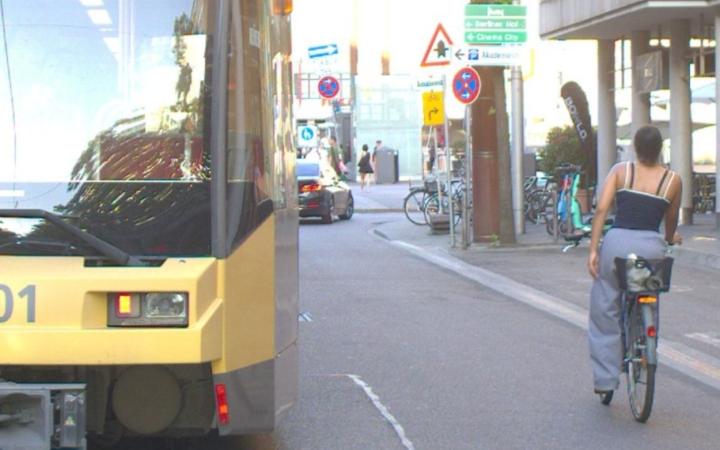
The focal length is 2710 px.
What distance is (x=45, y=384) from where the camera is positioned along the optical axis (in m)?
11.3

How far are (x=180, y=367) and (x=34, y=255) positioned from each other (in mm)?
740

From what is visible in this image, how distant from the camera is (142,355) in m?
10.7

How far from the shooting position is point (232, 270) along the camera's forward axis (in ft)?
35.8

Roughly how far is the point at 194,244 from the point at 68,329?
683mm

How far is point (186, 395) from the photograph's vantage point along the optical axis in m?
11.3

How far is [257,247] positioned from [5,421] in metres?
1.30

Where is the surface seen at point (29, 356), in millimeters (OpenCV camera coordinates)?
(-1293, 512, 10605)

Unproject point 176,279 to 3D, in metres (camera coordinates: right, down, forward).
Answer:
(-0.73, 0.22, 10.77)

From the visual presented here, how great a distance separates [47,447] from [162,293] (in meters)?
0.76

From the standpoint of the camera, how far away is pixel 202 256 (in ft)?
35.7

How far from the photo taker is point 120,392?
37.3 feet

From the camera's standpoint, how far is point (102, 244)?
10.8 metres

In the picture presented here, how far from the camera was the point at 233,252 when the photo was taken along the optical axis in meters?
10.9

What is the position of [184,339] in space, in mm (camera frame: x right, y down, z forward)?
(-705, 458, 10874)

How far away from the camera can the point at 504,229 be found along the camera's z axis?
1810 inches
